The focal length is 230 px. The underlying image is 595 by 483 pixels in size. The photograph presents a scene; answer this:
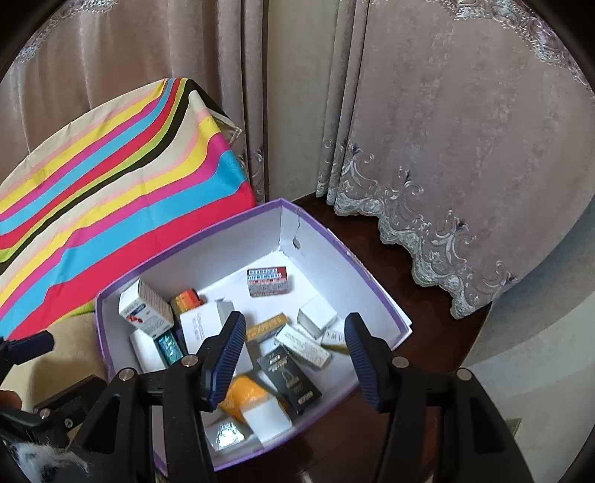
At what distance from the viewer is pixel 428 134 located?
580 millimetres

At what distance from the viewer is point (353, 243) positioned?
107.0 cm

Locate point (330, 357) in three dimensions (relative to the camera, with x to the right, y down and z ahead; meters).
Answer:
(0.051, 0.141, 0.295)

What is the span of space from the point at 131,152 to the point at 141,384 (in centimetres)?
58.9

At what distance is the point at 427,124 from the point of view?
56.4 centimetres

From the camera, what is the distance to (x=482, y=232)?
0.56 metres

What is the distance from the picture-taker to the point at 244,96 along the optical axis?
21.75 inches

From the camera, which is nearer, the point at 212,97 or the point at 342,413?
the point at 212,97

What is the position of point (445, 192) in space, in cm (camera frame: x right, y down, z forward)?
(51.9, -22.0, 63.3)

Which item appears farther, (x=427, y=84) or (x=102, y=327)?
(x=427, y=84)

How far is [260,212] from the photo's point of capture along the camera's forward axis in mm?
311

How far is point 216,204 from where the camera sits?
0.32m

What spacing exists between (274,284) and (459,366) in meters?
0.86

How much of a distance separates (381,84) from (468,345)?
3.615ft

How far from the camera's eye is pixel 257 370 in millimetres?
276

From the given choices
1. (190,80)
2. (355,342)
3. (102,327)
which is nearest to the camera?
(355,342)

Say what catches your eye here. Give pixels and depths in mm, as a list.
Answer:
- cartons (298, 346): 277 mm
- dark wood table (434, 322): 829 mm

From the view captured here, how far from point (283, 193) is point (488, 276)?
3.089 ft
